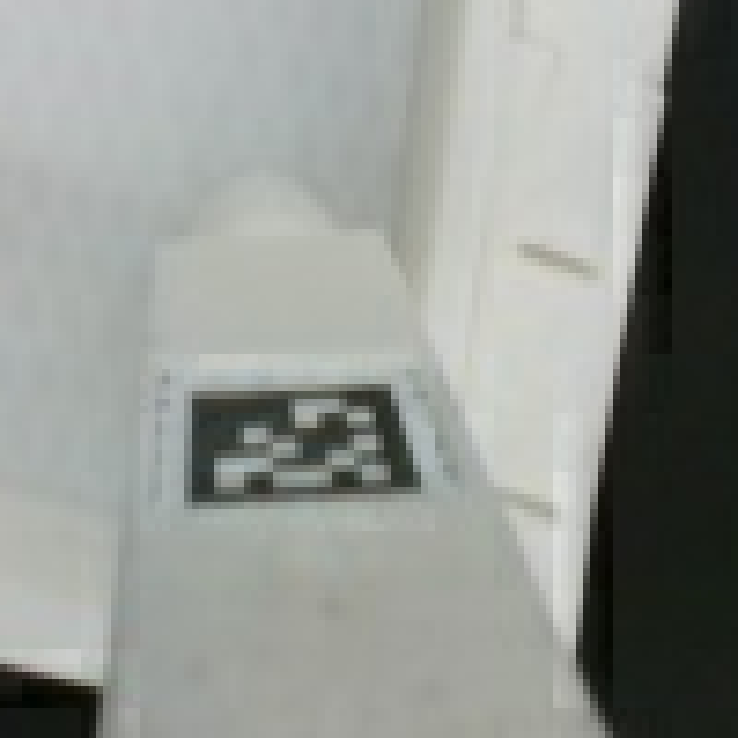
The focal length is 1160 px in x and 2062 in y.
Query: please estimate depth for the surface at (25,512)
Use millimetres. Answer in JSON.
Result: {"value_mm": 183}
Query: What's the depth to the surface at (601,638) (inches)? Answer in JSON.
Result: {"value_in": 8.1}
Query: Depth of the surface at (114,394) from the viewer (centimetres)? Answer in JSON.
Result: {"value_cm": 18.7}
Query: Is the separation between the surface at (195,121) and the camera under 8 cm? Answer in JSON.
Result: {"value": false}
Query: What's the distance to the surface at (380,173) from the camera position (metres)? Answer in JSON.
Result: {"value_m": 0.188}
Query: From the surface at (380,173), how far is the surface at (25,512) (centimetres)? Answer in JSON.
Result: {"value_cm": 6.5}
